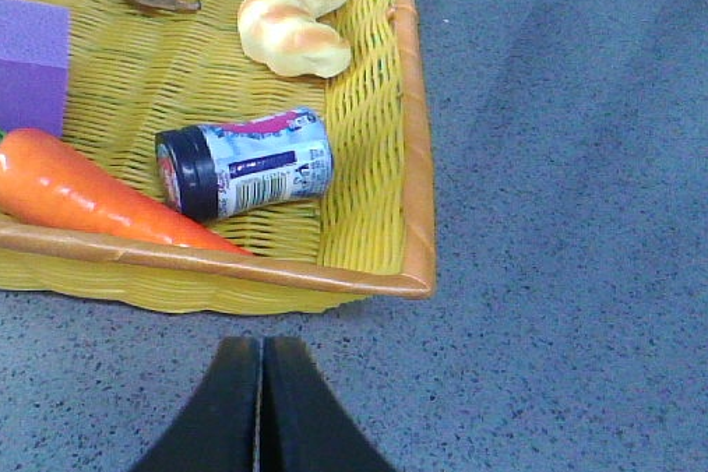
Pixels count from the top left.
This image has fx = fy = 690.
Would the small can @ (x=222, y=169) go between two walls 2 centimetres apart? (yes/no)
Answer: No
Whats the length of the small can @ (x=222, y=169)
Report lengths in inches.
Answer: 3.3 inches
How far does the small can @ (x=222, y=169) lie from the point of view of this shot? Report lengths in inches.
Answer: 12.7 inches
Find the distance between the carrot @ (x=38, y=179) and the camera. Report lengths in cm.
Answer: 30.9 centimetres
